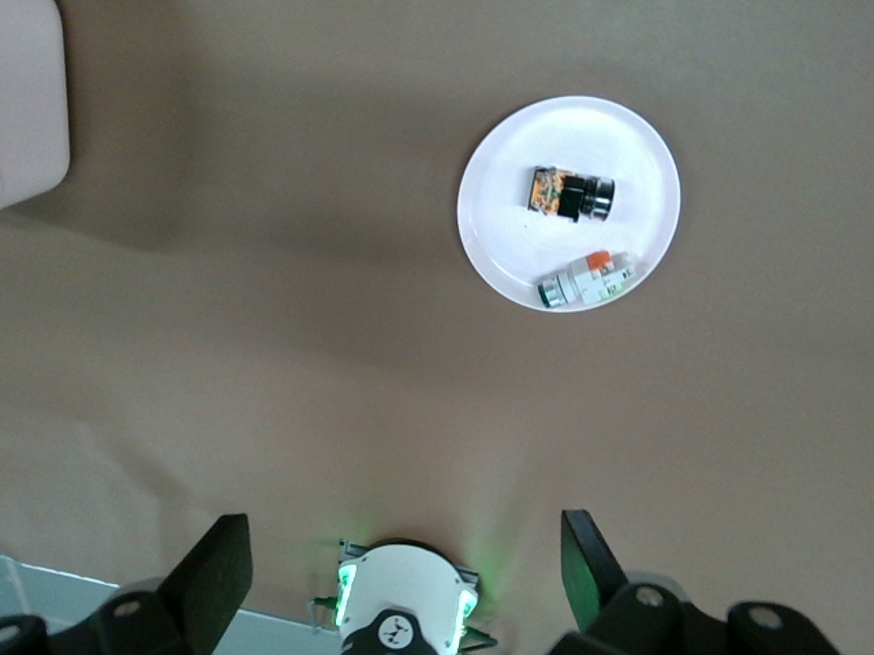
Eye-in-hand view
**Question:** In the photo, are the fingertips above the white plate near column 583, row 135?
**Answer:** No.

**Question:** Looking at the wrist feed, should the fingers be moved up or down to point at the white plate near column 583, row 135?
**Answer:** Up, as the camera sees it.

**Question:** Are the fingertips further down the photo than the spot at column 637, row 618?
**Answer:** No.

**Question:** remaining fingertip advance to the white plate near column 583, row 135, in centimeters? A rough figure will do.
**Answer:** The white plate near column 583, row 135: 29 cm.

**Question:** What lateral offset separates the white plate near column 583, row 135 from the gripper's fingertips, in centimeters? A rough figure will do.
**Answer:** Something like 13 cm right.

